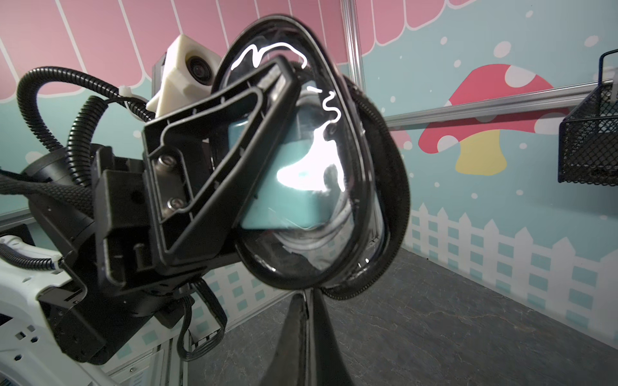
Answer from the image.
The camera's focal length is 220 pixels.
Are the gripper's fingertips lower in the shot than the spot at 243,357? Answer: no
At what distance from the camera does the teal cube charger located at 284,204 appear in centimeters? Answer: 8.5
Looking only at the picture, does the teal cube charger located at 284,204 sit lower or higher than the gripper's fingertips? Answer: higher
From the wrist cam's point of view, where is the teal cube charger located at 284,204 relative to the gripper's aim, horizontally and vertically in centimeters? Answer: left by 0.8, then up by 4.4
